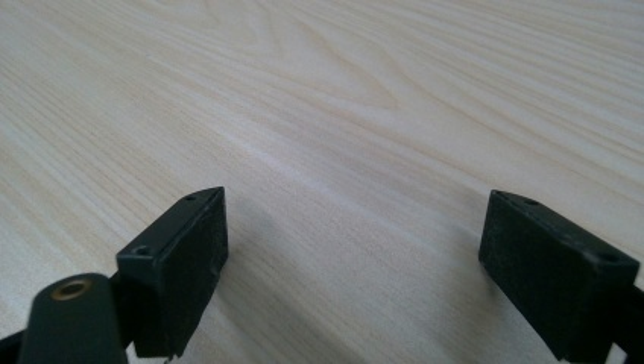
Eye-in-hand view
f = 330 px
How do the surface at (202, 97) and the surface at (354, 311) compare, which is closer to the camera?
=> The surface at (354, 311)
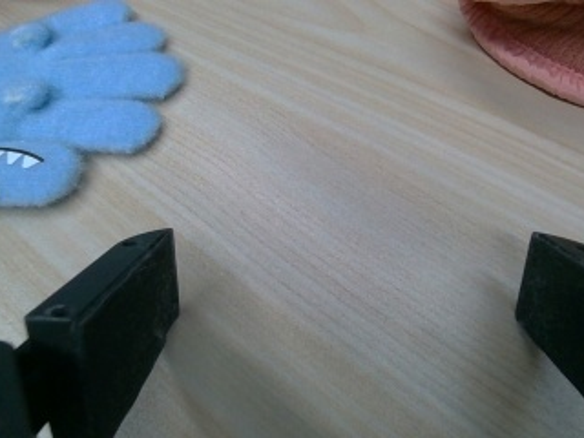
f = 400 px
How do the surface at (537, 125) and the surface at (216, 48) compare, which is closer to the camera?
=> The surface at (537, 125)
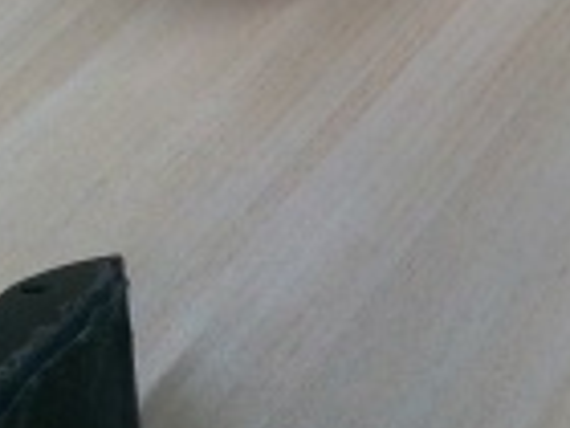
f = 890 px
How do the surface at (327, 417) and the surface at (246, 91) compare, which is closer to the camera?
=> The surface at (327, 417)
